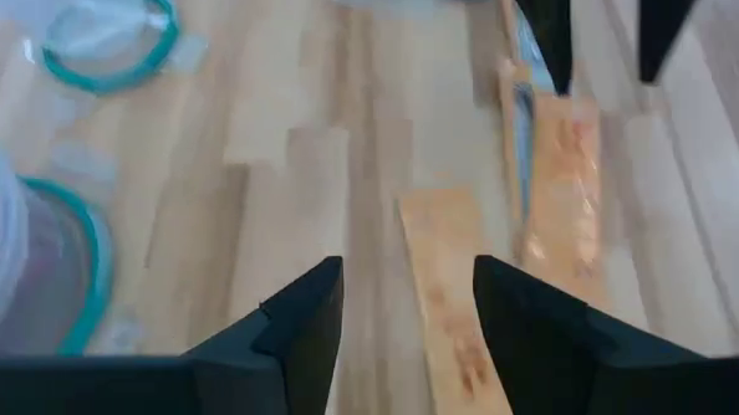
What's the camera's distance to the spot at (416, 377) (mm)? About 227 mm
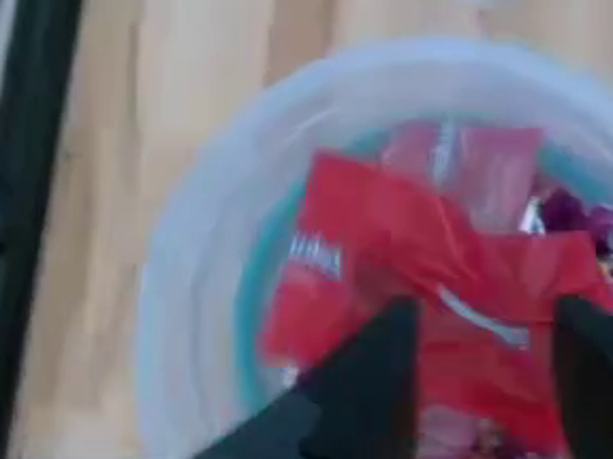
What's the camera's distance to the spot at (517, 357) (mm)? About 180 mm
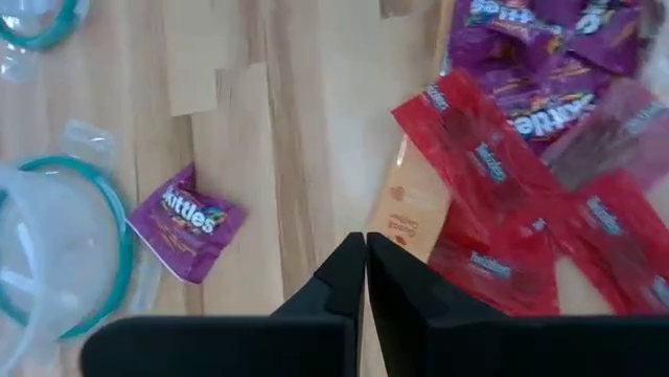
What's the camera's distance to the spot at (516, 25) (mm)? About 204 mm
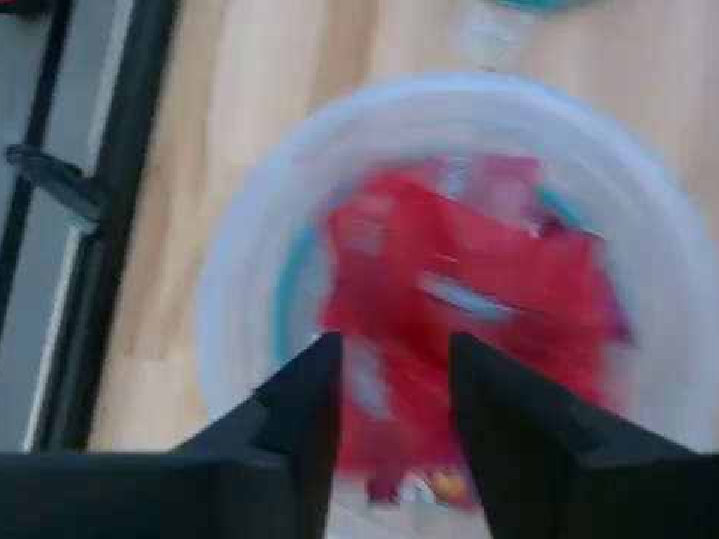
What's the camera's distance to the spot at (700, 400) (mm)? About 192 mm
